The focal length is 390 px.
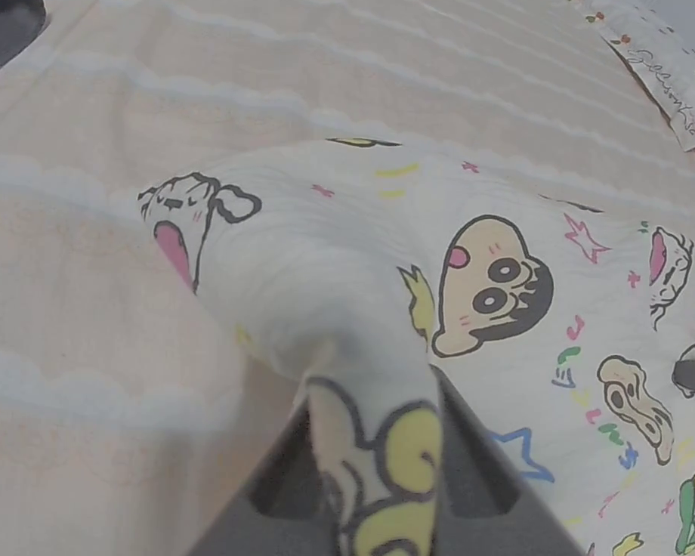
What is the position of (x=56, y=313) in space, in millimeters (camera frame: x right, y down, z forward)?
(-102, 18, 126)

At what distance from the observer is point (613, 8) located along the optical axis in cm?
58.0

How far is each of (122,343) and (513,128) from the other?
0.30 meters

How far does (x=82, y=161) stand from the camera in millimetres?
150

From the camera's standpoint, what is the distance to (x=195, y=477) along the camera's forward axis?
0.12m

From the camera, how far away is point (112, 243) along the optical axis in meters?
0.14

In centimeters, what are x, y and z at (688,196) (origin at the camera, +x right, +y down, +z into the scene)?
(41.9, -7.4, 37.4)

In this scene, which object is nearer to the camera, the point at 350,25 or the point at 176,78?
the point at 176,78

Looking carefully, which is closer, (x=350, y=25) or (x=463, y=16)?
(x=350, y=25)

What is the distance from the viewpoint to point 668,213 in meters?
0.33

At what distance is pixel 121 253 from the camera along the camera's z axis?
0.14 m

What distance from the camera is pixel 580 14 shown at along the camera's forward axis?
2.061 ft

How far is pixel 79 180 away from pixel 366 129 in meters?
0.16

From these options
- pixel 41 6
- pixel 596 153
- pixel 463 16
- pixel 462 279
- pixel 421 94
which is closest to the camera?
pixel 462 279

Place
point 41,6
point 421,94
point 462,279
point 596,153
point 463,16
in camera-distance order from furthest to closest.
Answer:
point 463,16
point 596,153
point 421,94
point 41,6
point 462,279

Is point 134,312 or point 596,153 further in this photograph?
point 596,153

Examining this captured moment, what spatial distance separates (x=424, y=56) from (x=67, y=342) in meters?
0.31

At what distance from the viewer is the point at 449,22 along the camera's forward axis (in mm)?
349

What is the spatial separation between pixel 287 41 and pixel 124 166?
0.15 metres

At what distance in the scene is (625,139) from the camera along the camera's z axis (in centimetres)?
37.4

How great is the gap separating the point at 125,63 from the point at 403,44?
0.22m

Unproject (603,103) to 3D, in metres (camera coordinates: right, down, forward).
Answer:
(0.335, -0.210, 0.408)

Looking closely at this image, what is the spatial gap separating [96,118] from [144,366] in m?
0.12
